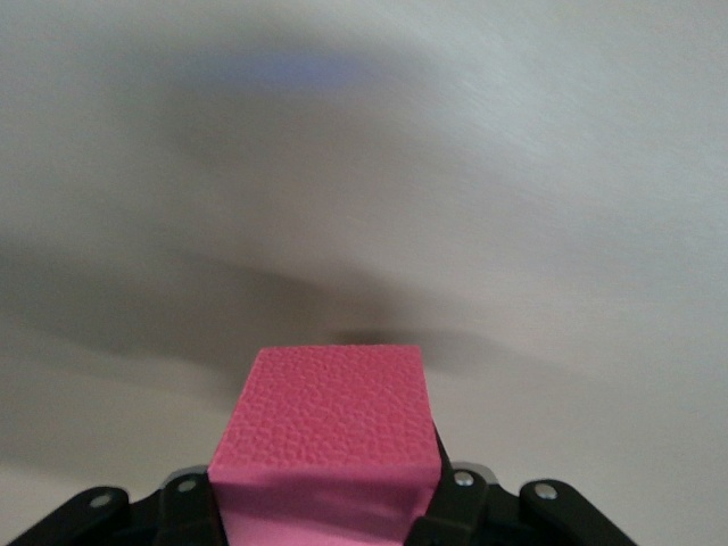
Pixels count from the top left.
nearer the camera, the surface at (704, 206) or the red-pink block at (330, 439): the red-pink block at (330, 439)
the surface at (488, 233) observed depth: 7.1 in
the surface at (287, 229) camera depth: 7.1 in
the surface at (393, 42) camera distance: 6.0 in
dist the surface at (704, 206) to the red-pink block at (330, 439): 6.9 in
